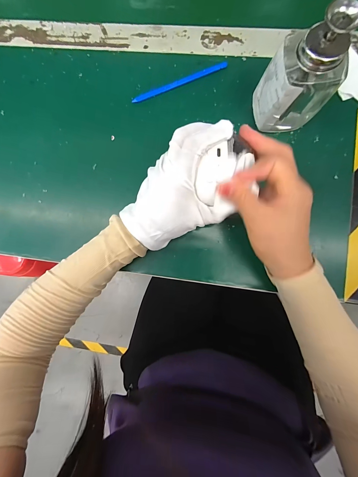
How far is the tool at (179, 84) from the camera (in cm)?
30.4
